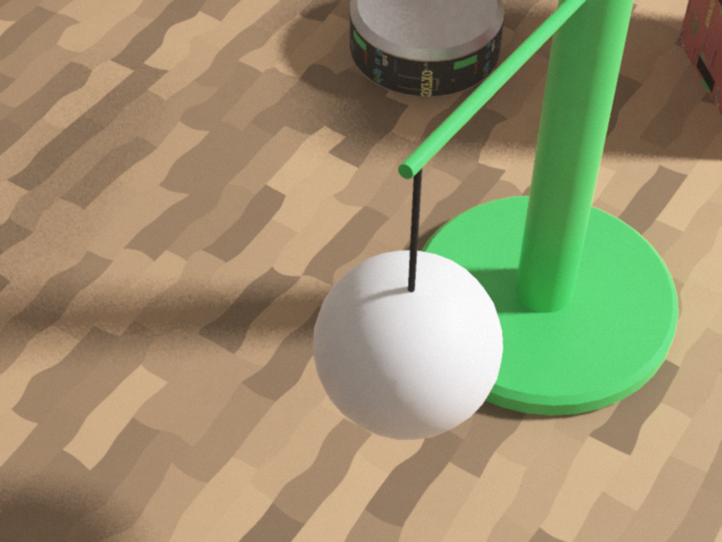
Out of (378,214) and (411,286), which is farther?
(378,214)

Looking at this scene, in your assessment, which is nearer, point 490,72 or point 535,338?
point 535,338

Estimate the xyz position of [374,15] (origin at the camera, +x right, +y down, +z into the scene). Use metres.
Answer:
(0.007, -0.138, 0.734)

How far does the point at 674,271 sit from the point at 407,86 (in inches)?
6.96

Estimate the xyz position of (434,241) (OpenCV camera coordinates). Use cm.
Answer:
(3.6, -1.4, 66.0)

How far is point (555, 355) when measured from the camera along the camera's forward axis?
2.023ft

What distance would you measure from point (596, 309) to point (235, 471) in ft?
0.603

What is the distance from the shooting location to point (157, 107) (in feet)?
2.422

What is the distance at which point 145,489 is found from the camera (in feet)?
1.926

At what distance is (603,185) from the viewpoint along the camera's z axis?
70.3 cm

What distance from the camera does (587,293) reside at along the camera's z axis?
640 mm

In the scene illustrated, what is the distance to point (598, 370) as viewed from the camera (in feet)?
2.005

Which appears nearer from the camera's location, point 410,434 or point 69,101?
point 410,434

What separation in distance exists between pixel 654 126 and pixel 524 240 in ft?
0.531

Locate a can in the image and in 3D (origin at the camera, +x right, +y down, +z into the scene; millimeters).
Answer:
(426, 43), at (35, -121, 720)

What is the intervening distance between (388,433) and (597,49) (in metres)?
0.165

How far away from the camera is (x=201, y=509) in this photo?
1.905ft

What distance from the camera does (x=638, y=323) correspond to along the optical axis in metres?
0.628
